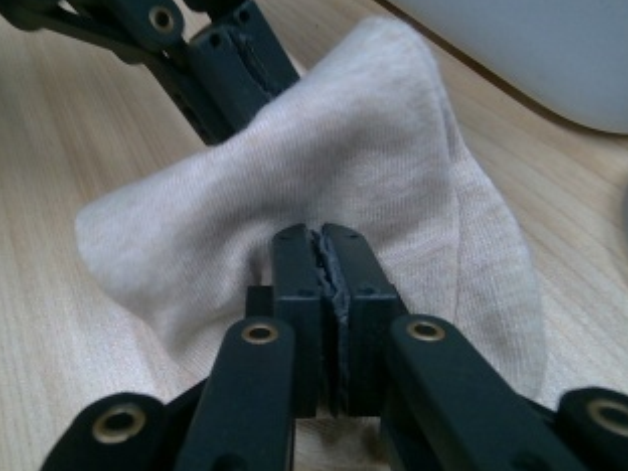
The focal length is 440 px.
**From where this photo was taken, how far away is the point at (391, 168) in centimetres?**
8.6 cm.

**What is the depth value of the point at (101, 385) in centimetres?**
11.0 cm.

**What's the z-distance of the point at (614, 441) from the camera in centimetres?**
5.1 cm.

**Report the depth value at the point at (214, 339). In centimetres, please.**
9.4 cm.

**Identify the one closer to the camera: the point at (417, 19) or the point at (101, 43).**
The point at (101, 43).

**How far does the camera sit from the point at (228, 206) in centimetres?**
7.9 cm.

